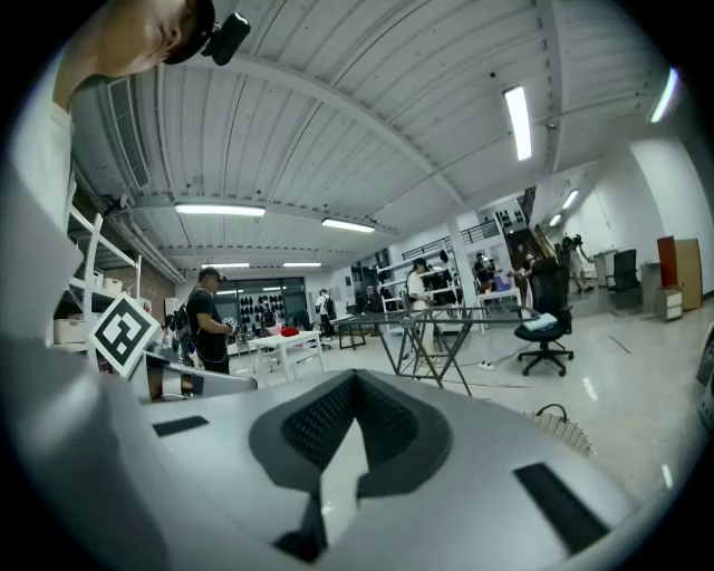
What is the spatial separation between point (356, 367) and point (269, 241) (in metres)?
3.506

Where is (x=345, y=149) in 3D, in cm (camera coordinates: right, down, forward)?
(-19.3, -170.1, 171.7)

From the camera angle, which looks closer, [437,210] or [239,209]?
[239,209]

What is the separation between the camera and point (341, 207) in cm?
305.1

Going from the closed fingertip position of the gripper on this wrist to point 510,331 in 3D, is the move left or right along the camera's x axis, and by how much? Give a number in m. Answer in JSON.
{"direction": "right", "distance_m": 2.772}

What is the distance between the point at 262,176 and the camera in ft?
5.978

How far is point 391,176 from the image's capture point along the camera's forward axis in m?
2.339

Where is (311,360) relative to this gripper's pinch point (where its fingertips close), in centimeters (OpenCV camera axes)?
(-105.1, 151.5, 326.4)

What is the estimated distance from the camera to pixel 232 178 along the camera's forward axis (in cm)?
166.2

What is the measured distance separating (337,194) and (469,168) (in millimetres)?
2292

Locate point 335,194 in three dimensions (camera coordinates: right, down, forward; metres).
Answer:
(-0.434, -1.582, 2.601)

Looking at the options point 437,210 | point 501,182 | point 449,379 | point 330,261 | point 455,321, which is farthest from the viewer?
point 330,261

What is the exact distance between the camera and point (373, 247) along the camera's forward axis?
513.3 cm

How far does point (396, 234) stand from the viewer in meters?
4.487

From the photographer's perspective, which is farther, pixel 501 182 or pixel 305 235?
pixel 305 235

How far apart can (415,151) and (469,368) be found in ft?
9.080

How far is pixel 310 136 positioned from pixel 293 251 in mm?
3557

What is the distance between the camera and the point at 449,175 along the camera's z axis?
7.782 ft

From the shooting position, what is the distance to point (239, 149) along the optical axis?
130.0 centimetres

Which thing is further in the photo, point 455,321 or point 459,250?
point 459,250

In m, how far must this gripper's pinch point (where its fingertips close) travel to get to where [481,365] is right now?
2.337

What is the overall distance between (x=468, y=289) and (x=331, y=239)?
361.0 cm

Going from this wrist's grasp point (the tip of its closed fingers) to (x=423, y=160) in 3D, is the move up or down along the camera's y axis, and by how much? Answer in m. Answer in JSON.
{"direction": "up", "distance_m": 1.707}

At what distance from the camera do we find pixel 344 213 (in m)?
3.276

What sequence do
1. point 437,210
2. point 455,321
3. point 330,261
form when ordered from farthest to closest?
point 330,261, point 437,210, point 455,321

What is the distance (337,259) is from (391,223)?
6.509 feet

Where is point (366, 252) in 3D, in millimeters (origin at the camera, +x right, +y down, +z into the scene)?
(175, -1117, 5194)
